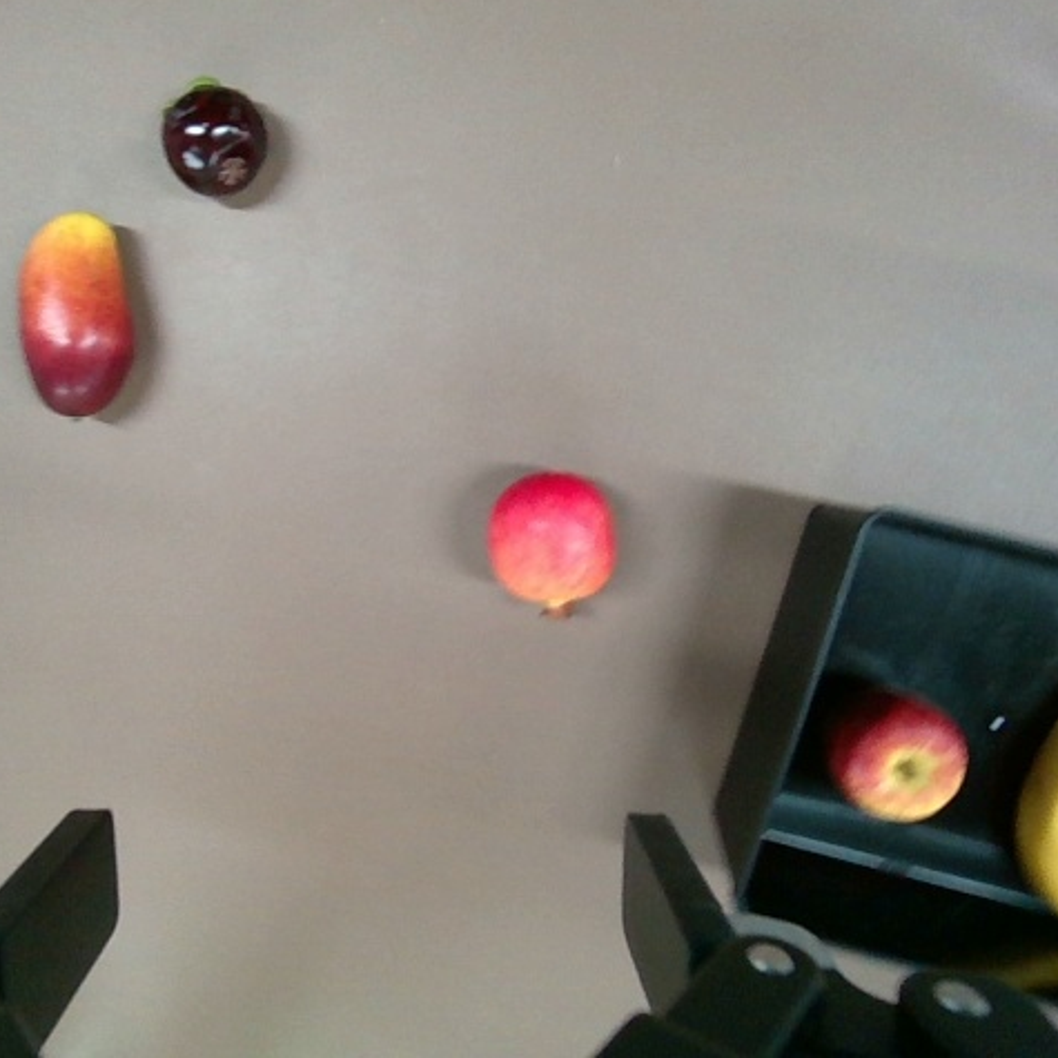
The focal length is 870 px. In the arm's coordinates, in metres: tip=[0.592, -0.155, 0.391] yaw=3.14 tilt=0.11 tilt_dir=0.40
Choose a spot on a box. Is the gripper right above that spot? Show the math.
Box: pixel (796, 680)
Spot straight below the gripper: (470, 548)
Offset right in the picture ≈ 0.181 m
Offset up in the picture ≈ -0.062 m
Picture right, in the arm's axes = (cos(yaw), sin(yaw)) = (cos(3.14), sin(3.14)) = (-1.000, 0.002)
Picture up, in the arm's axes = (-sin(yaw), cos(yaw)) = (-0.002, -1.000)
Move = offset right × picture right + offset up × picture up = 0.181 × (-1.000, 0.002) + (-0.062) × (-0.002, -1.000) = (-0.181, 0.062) m
New position = tip + move = (0.592, -0.155) + (-0.181, 0.062) = (0.411, -0.093) m
Length of the move = √((-0.181)² + 0.062²) = 0.191 m
Lined up (within 0.02 m)? 0.191 ≥ 0.02, so no
